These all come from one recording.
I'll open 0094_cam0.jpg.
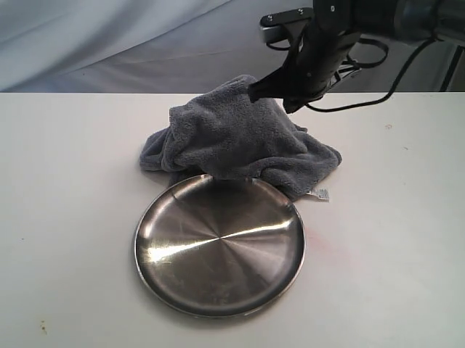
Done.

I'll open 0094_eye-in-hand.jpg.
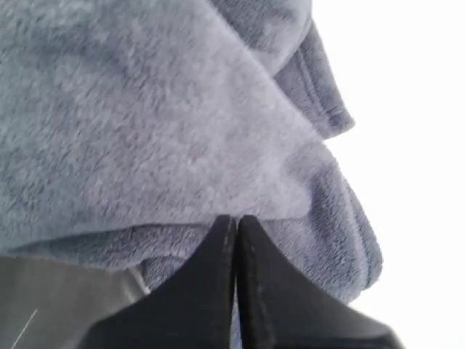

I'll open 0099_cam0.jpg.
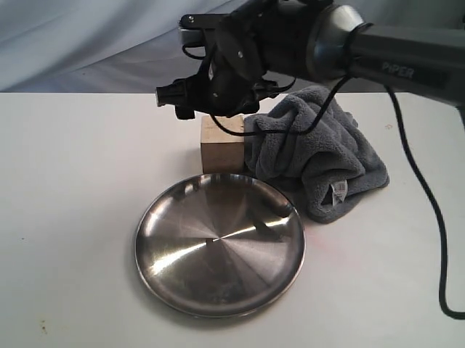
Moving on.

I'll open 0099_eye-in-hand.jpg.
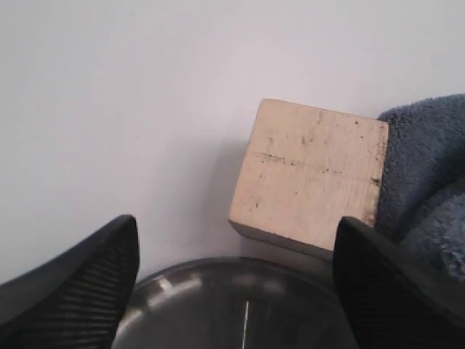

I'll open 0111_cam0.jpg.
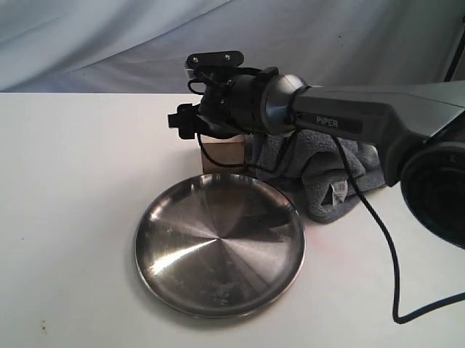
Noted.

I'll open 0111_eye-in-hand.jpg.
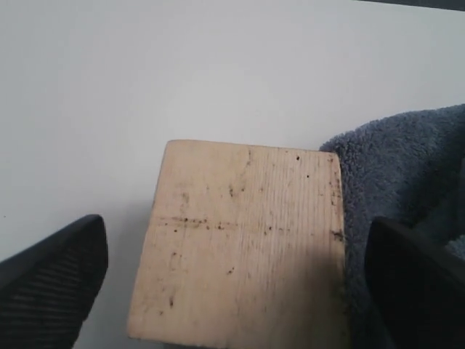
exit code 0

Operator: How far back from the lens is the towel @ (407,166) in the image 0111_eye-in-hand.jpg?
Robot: Approx. 17.5 centimeters
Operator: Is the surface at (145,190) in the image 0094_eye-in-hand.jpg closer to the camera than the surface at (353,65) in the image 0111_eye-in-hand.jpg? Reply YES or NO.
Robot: YES
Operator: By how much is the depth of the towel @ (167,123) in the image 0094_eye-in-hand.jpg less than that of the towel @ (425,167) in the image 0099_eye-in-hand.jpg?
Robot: 6.9 centimeters
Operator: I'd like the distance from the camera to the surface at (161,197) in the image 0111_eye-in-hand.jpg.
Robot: Approx. 12.9 centimeters
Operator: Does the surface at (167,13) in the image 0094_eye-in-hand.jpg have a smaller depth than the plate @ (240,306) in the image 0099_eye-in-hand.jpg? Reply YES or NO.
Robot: YES
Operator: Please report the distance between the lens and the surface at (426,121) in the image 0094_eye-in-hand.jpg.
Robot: Approx. 27.9 centimeters
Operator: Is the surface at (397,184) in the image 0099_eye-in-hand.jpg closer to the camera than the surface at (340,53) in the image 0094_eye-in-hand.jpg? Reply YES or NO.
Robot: YES
